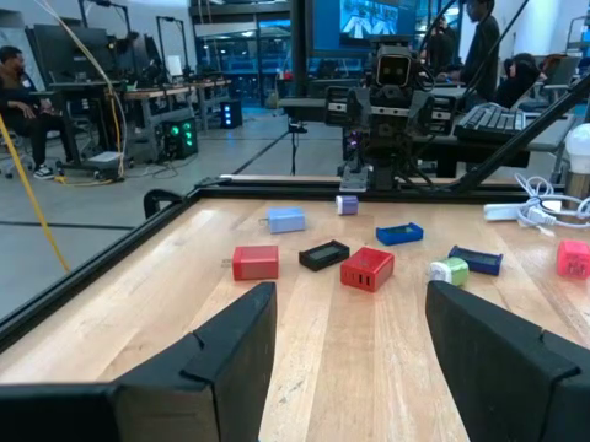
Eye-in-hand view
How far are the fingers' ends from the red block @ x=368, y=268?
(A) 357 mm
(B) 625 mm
(A) 357 mm
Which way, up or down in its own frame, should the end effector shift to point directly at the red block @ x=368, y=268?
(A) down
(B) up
(A) down
